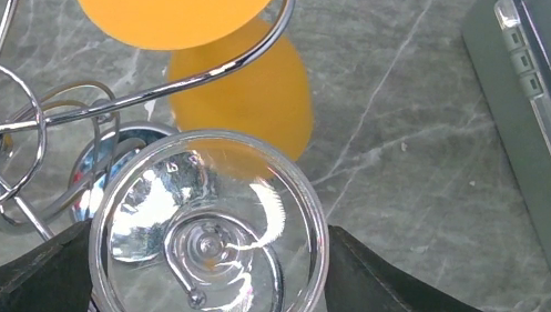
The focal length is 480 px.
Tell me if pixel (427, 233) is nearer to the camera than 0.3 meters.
no
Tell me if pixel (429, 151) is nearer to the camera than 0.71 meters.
yes
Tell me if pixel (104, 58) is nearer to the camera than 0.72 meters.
yes
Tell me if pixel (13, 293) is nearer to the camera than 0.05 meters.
no
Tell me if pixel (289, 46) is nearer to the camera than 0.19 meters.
no
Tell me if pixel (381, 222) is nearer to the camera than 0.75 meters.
yes
